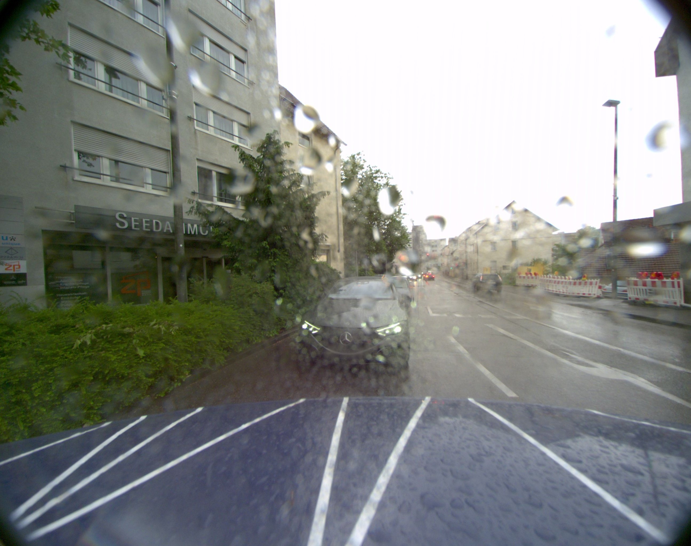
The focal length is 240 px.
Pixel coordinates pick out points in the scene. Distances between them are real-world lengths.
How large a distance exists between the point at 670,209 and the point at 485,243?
1166 inches

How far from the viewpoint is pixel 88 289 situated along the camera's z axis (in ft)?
28.1

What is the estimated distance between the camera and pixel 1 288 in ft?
18.4

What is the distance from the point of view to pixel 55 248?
7969 millimetres

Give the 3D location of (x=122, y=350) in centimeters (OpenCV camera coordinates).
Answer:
(-272, 91, 295)

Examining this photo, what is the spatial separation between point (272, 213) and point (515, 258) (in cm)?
3995

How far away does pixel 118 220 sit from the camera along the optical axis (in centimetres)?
704

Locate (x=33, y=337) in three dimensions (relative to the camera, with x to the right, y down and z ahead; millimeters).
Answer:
(-3599, 703, 2786)

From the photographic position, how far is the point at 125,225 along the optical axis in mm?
7192

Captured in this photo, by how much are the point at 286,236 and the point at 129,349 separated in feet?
15.6

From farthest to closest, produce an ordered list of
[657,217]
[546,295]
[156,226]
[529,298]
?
[529,298] > [546,295] > [657,217] > [156,226]

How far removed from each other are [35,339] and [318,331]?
329cm

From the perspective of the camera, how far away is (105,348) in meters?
2.72

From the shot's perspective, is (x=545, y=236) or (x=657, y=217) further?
(x=545, y=236)

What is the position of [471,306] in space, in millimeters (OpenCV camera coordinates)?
(6262, 1522, 12161)

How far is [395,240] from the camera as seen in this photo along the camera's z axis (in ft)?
96.5

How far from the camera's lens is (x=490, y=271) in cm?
3250

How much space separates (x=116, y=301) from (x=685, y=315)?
66.3 feet

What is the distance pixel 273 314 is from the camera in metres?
5.84

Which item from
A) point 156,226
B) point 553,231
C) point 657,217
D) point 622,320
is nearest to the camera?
point 156,226

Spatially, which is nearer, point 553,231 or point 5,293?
point 5,293

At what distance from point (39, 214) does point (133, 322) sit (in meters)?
5.38
